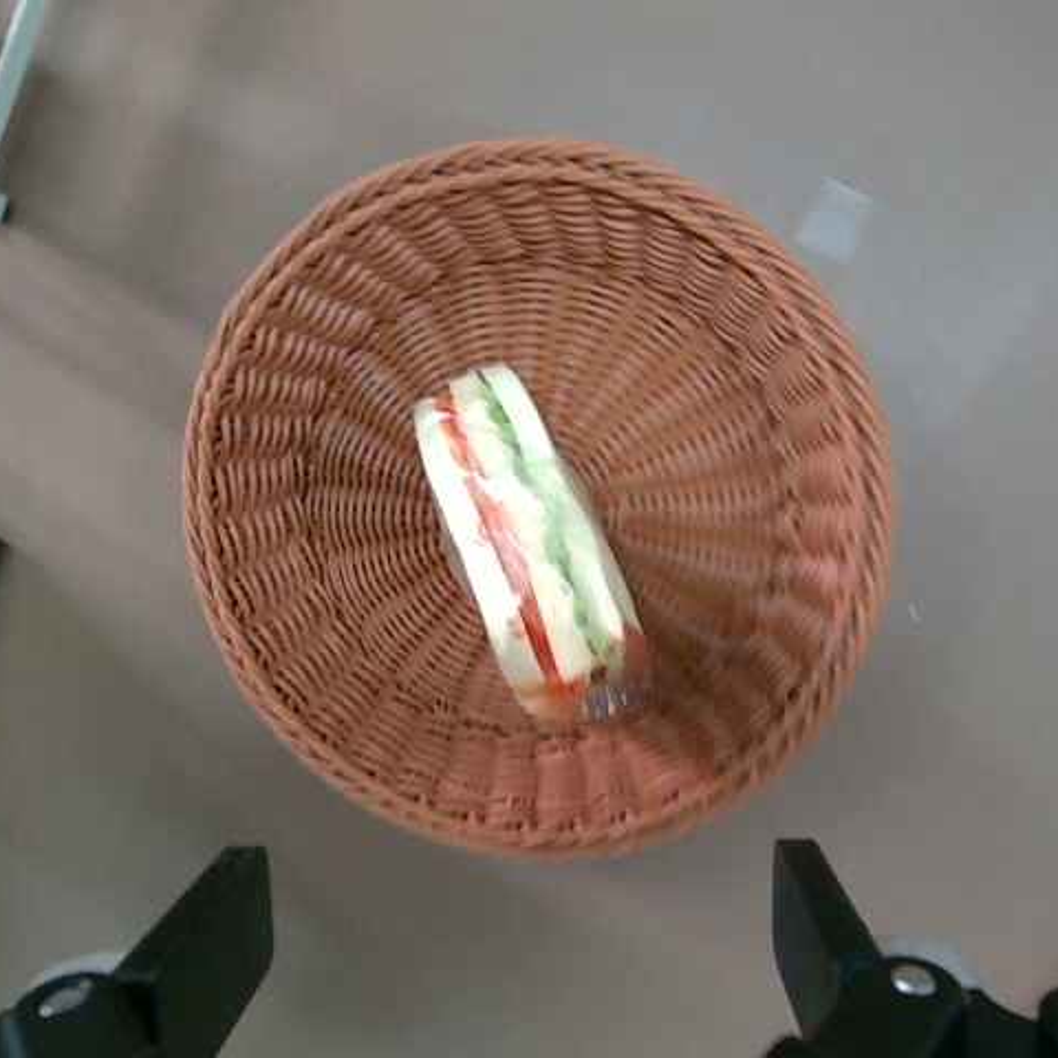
For the sandwich versus the basket located at (x=750, y=400), the bigger one in real life is the basket.
In this photo, the way the basket located at (x=750, y=400) must go, left or right, to reach the sandwich is left.
